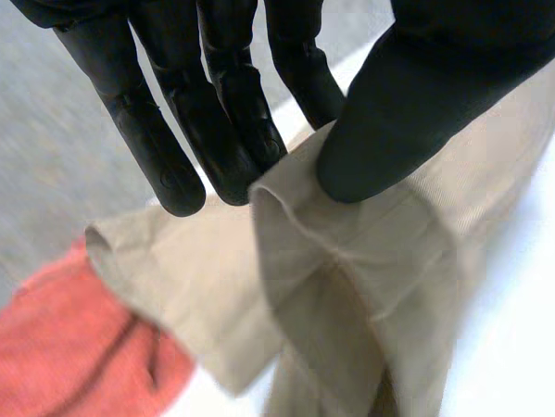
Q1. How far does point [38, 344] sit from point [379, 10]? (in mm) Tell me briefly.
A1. Point [379, 10] and point [38, 344] are 933 millimeters apart.

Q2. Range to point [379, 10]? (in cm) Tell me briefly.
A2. From where the picture was taken, point [379, 10] is about 87.0 centimeters away.

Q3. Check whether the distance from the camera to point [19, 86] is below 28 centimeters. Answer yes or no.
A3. no

